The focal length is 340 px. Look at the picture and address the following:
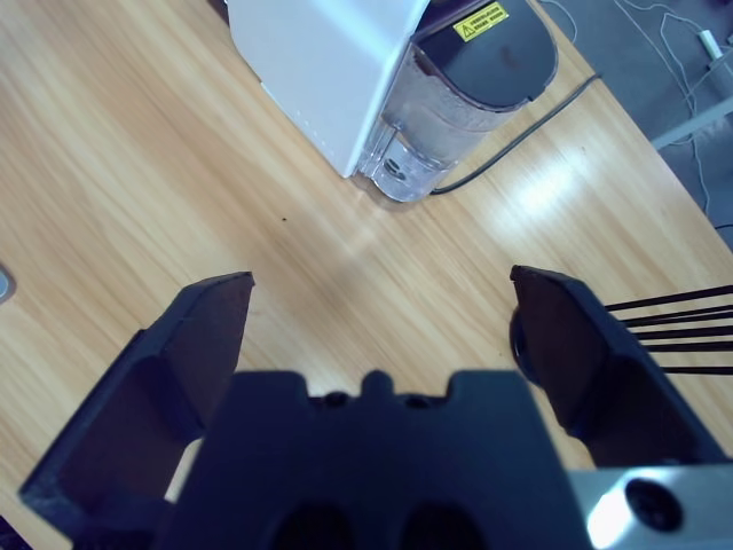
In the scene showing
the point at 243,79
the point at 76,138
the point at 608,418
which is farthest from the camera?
the point at 243,79

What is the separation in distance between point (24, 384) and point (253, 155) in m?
0.26

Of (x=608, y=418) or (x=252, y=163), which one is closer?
(x=608, y=418)

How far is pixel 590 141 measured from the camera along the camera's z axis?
0.46 metres

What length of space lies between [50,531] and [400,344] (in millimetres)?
301

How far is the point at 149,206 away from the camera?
0.29m

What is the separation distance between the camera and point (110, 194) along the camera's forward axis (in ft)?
0.93

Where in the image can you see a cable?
[515,142]

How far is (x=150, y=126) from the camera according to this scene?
302 mm

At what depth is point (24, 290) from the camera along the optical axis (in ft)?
0.83

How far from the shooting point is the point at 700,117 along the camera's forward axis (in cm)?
123.1

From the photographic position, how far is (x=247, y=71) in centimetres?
33.7

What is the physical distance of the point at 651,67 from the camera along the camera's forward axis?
1.82 m

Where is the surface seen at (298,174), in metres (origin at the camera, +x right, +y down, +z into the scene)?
(-0.076, -0.114, 0.334)

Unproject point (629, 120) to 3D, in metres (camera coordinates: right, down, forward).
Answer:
(0.369, -0.248, 0.488)

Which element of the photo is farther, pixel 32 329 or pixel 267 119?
pixel 267 119

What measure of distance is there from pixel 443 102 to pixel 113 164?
27.8 cm

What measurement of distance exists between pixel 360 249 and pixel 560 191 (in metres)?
0.28
